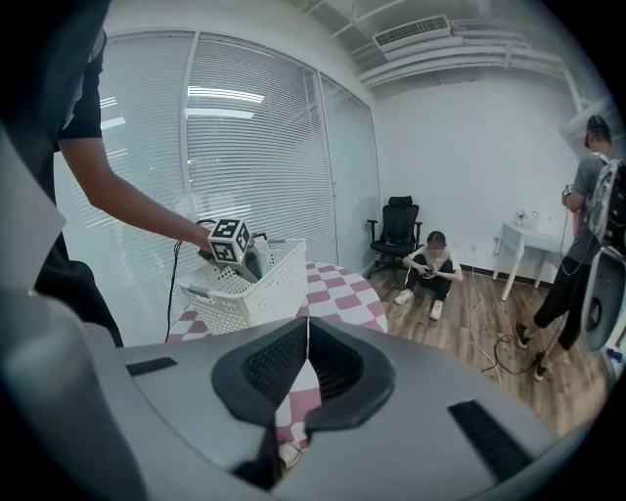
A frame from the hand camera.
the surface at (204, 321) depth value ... 1 foot
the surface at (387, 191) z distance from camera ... 7 feet
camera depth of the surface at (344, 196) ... 5 feet
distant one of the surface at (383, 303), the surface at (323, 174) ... The surface at (383, 303)
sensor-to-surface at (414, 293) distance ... 5 feet
